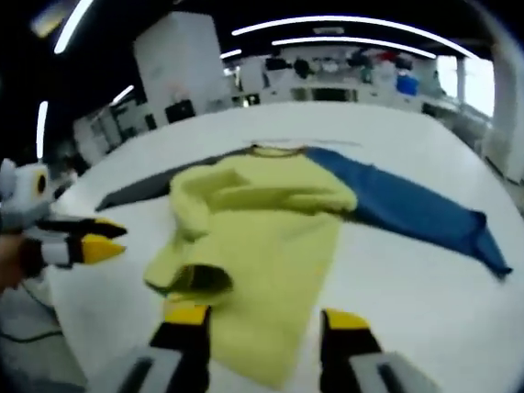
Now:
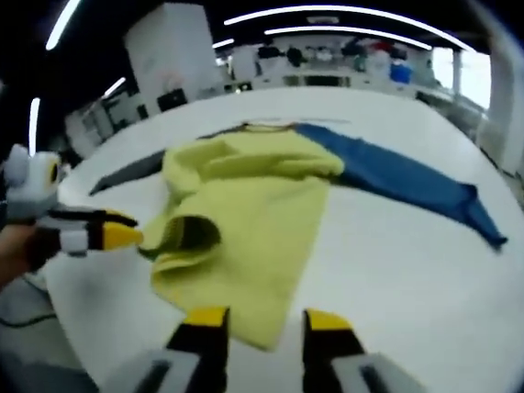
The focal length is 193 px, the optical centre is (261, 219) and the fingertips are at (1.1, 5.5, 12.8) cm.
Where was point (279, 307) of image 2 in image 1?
[290, 349]
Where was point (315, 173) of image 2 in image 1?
[326, 208]
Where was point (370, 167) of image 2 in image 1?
[382, 199]
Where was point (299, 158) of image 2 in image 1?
[311, 192]
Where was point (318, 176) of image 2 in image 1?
[330, 212]
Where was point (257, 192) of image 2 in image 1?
[268, 227]
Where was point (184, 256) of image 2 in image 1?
[196, 297]
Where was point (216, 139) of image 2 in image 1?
[225, 164]
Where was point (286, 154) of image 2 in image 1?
[298, 188]
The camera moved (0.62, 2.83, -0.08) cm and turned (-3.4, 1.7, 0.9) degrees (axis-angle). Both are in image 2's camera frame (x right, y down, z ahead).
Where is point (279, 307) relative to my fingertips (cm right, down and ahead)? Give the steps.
Match in image 1: (290, 349)
Lens distortion: too large to triangulate
Estimated depth ~ 12.9 cm
Right of the camera ~ 1.3 cm
Down from the camera ~ 6.4 cm
Offset = (right, down, depth) - fingertips = (1.3, 6.4, 12.9) - (1.1, 5.5, 12.8) = (0.2, 0.9, 0.1) cm
Between the fingers? yes
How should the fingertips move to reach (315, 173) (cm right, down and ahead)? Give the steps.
Match in image 1: (326, 208)
Lens distortion: too large to triangulate
Estimated depth ~ 22.3 cm
Right of the camera ~ 6.5 cm
Down from the camera ~ -5.6 cm
Offset = (right, down, depth) - fingertips = (6.5, -5.6, 22.3) - (1.1, 5.5, 12.8) = (5.4, -11.1, 9.5) cm
Between the fingers? no
